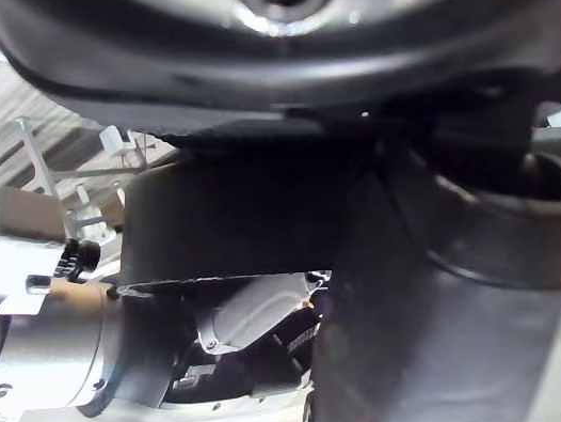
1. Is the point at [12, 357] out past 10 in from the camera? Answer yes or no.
No
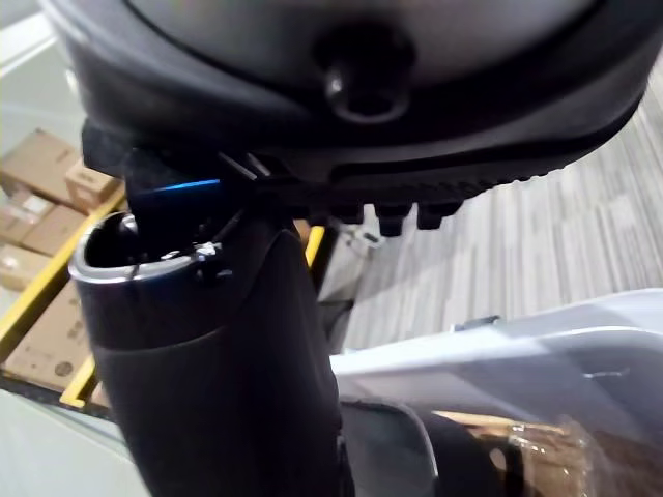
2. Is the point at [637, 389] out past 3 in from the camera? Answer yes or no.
Yes
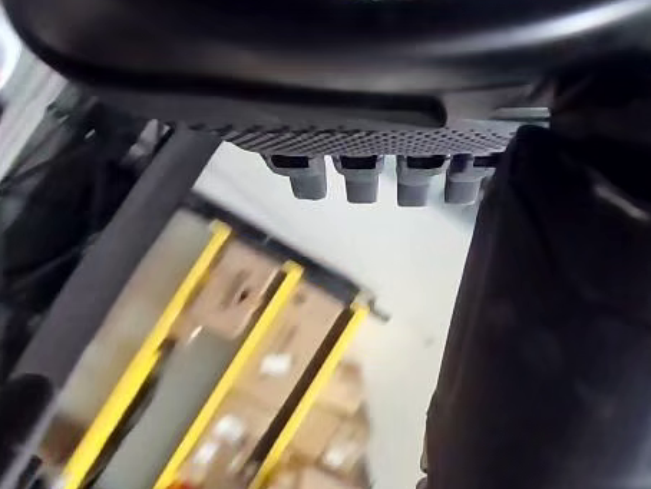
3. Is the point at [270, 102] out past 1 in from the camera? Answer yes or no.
Yes
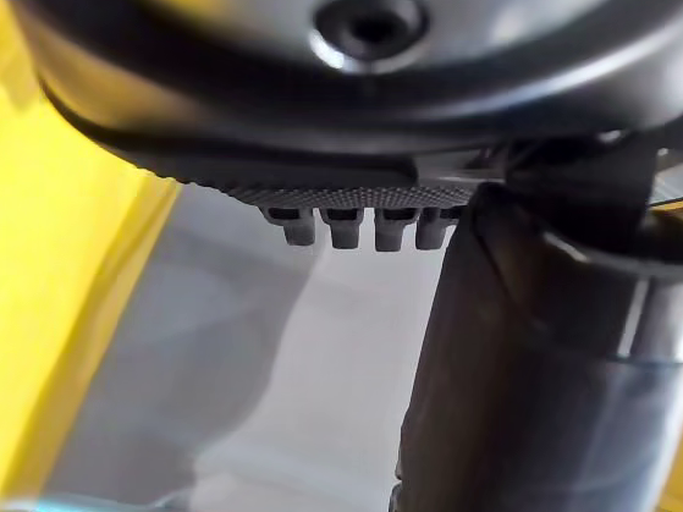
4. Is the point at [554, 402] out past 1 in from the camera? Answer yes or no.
Yes
